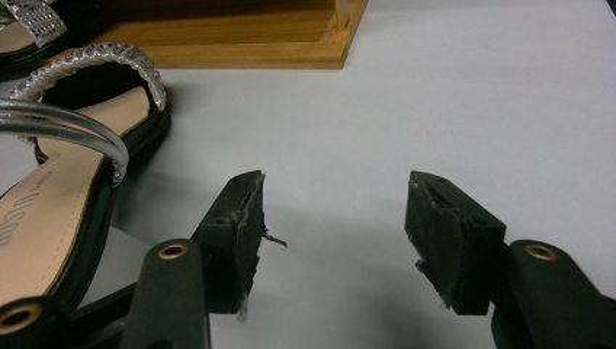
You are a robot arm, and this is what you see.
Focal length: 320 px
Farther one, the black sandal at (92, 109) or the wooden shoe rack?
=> The wooden shoe rack
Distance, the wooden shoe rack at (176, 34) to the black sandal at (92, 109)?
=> 12.2cm
